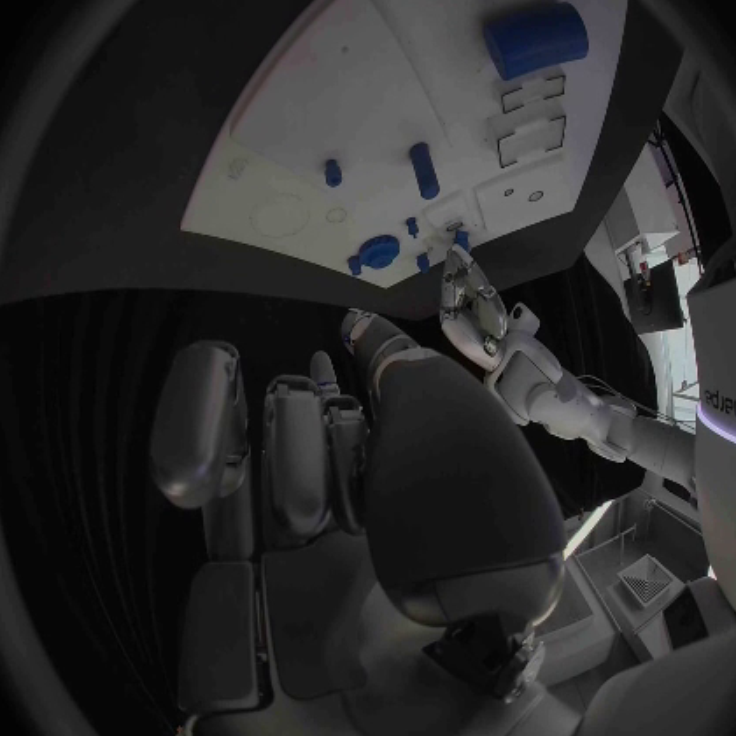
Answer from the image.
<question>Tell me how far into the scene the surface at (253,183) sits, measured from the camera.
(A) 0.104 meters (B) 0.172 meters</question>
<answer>B</answer>
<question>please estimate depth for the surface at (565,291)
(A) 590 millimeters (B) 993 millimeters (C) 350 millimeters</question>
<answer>B</answer>
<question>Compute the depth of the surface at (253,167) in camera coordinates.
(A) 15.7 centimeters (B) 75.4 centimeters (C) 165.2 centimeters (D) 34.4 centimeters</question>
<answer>A</answer>
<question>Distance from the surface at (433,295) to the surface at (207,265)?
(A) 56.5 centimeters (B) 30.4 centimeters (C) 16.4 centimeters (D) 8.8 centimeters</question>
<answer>A</answer>
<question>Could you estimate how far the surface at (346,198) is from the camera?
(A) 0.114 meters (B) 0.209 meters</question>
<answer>B</answer>
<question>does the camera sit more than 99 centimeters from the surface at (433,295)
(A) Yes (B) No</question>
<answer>B</answer>
